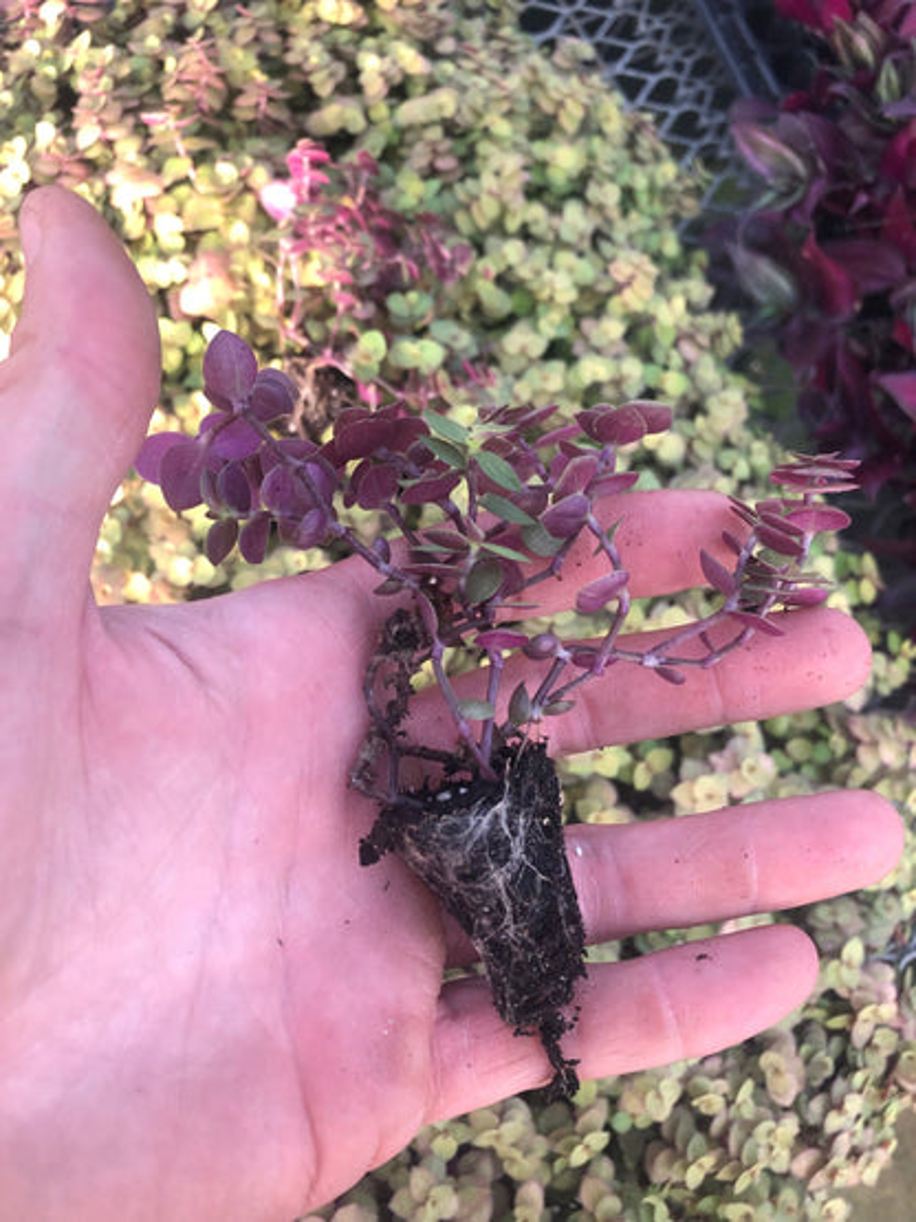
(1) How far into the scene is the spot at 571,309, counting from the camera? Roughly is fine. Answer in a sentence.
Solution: The distance between the lens and the spot at 571,309 is 35 cm.
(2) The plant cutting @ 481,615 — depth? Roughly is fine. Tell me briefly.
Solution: The plant cutting @ 481,615 is at a depth of 26 cm.
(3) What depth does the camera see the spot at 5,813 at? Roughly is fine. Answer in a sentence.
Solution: The distance between the camera and the spot at 5,813 comes out to 23 cm.
